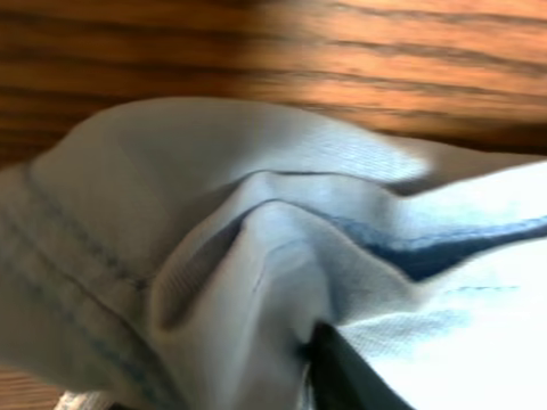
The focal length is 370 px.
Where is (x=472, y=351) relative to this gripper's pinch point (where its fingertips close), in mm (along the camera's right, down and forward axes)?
(57, 6, 7)

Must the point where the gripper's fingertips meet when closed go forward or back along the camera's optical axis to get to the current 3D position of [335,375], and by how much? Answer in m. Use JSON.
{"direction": "back", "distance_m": 0.028}

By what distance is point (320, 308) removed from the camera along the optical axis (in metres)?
0.082

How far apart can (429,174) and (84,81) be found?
6.7 cm

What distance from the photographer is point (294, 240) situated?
7.5 centimetres

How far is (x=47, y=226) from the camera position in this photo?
0.215ft

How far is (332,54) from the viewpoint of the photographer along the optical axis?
6.5 cm

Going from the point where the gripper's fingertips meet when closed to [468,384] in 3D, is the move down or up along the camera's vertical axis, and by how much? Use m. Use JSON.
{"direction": "down", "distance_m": 0.021}

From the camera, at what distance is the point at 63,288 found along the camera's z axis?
6.9 centimetres

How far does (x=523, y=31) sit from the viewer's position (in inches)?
2.68

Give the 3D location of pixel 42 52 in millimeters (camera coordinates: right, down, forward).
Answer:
(-37, -24, 58)

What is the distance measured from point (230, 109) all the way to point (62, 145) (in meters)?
0.030

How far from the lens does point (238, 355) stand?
0.256ft

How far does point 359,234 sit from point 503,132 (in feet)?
0.123

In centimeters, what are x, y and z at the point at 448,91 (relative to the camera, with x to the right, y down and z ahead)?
(3.4, -2.2, 7.2)

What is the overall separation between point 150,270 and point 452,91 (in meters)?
0.068

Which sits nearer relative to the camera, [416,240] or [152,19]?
[152,19]

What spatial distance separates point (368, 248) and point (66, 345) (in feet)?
0.214

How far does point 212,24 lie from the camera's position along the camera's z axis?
60mm

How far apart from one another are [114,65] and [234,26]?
0.021 m

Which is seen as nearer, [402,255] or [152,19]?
[152,19]

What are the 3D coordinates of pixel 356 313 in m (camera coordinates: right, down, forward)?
(0.019, 0.025, 0.084)

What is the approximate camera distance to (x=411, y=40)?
66 mm

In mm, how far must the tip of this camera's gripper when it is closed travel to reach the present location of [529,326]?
74
